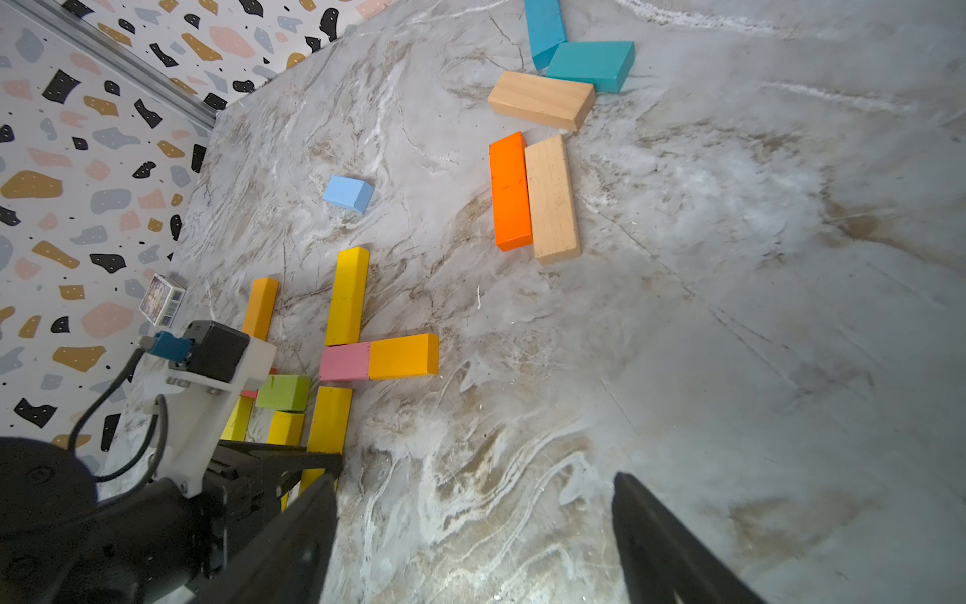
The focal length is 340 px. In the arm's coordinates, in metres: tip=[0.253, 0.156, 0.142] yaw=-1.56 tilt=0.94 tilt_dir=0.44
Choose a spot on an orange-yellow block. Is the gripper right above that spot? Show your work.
Orange-yellow block: pixel (400, 357)
Going straight down, the gripper lands at: (585, 464)
Offset right in the picture ≈ -0.131 m
Offset up in the picture ≈ 0.067 m
Picture right, in the arm's axes = (cos(yaw), sin(yaw)) = (cos(-1.56), sin(-1.56)) = (0.011, -1.000)
Picture up, in the arm's axes = (-sin(yaw), cos(yaw)) = (1.000, 0.011)
Move = offset right × picture right + offset up × picture up = -0.131 × (0.011, -1.000) + 0.067 × (1.000, 0.011) = (0.066, 0.132) m
Target = tip + move = (0.253, 0.156) + (0.066, 0.132) = (0.319, 0.288) m
Length of the move = √(0.066² + 0.132²) = 0.148 m
Lined up (within 0.02 m)? 0.148 ≥ 0.02, so no
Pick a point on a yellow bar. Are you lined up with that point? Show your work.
Yellow bar: pixel (343, 325)
Going straight down, the gripper lands at: (585, 464)
Offset right in the picture ≈ -0.200 m
Offset up in the picture ≈ 0.100 m
Picture right, in the arm's axes = (cos(yaw), sin(yaw)) = (cos(-1.56), sin(-1.56)) = (0.011, -1.000)
Picture up, in the arm's axes = (-sin(yaw), cos(yaw)) = (1.000, 0.011)
Move = offset right × picture right + offset up × picture up = -0.200 × (0.011, -1.000) + 0.100 × (1.000, 0.011) = (0.098, 0.201) m
Target = tip + move = (0.253, 0.156) + (0.098, 0.201) = (0.351, 0.357) m
Length of the move = √(0.098² + 0.201²) = 0.224 m
Lined up (within 0.02 m)? 0.224 ≥ 0.02, so no
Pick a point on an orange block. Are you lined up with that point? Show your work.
Orange block: pixel (507, 164)
Going straight down, the gripper lands at: (585, 464)
Offset right in the picture ≈ -0.035 m
Offset up in the picture ≈ 0.202 m
Picture right, in the arm's axes = (cos(yaw), sin(yaw)) = (cos(-1.56), sin(-1.56)) = (0.011, -1.000)
Picture up, in the arm's axes = (-sin(yaw), cos(yaw)) = (1.000, 0.011)
Move = offset right × picture right + offset up × picture up = -0.035 × (0.011, -1.000) + 0.202 × (1.000, 0.011) = (0.202, 0.037) m
Target = tip + move = (0.253, 0.156) + (0.202, 0.037) = (0.455, 0.193) m
Length of the move = √(0.202² + 0.037²) = 0.205 m
Lined up (within 0.02 m)? 0.205 ≥ 0.02, so no
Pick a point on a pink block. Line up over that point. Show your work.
Pink block: pixel (343, 359)
Going straight down, the gripper lands at: (585, 464)
Offset right in the picture ≈ -0.195 m
Offset up in the picture ≈ 0.071 m
Picture right, in the arm's axes = (cos(yaw), sin(yaw)) = (cos(-1.56), sin(-1.56)) = (0.011, -1.000)
Picture up, in the arm's axes = (-sin(yaw), cos(yaw)) = (1.000, 0.011)
Move = offset right × picture right + offset up × picture up = -0.195 × (0.011, -1.000) + 0.071 × (1.000, 0.011) = (0.069, 0.196) m
Target = tip + move = (0.253, 0.156) + (0.069, 0.196) = (0.322, 0.352) m
Length of the move = √(0.069² + 0.196²) = 0.208 m
Lined up already (within 0.02 m)? 0.208 ≥ 0.02, so no
